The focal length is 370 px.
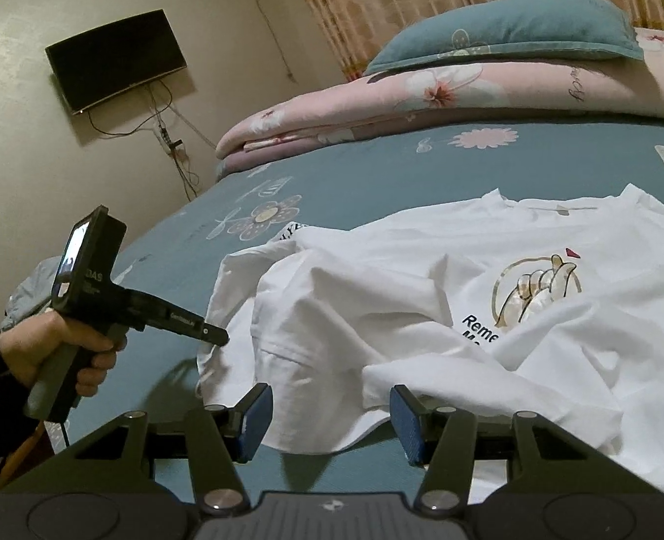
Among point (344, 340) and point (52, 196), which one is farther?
point (52, 196)

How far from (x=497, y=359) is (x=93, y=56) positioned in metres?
2.033

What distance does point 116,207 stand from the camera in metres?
1.609

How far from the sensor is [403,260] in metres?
0.378

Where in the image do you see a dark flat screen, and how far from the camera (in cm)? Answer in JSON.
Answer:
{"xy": [116, 60], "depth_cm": 140.5}

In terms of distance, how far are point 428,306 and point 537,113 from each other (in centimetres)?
72.1

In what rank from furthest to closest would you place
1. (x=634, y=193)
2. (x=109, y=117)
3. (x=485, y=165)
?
(x=109, y=117)
(x=485, y=165)
(x=634, y=193)

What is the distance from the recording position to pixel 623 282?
217mm

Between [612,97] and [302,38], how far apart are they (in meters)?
2.549

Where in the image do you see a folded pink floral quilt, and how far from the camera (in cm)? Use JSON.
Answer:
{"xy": [444, 101], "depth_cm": 79.4}

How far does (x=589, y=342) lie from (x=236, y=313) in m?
0.312

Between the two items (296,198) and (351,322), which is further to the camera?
(296,198)

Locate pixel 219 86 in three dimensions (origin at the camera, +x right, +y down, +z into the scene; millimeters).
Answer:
(-698, -1162, 2022)

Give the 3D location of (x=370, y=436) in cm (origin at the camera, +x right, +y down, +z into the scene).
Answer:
(2.6, 11.0, 22.7)

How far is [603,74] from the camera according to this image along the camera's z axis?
51.8cm

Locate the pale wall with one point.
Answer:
(10, 165)

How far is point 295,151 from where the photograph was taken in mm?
1188

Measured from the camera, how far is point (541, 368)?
0.185 meters

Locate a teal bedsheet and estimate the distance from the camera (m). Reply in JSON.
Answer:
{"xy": [395, 176], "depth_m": 0.646}

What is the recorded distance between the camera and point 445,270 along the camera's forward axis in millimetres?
312

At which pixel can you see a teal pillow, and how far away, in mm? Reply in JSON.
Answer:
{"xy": [508, 33], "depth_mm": 623}

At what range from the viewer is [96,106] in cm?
145.5
